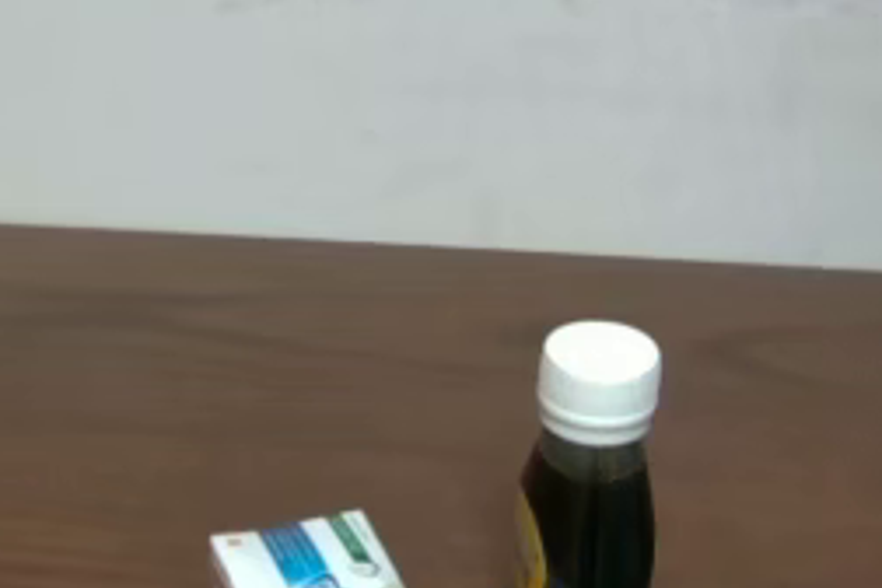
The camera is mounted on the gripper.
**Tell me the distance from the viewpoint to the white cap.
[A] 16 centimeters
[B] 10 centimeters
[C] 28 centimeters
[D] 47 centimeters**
[C] 28 centimeters

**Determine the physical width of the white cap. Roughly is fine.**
3 centimeters

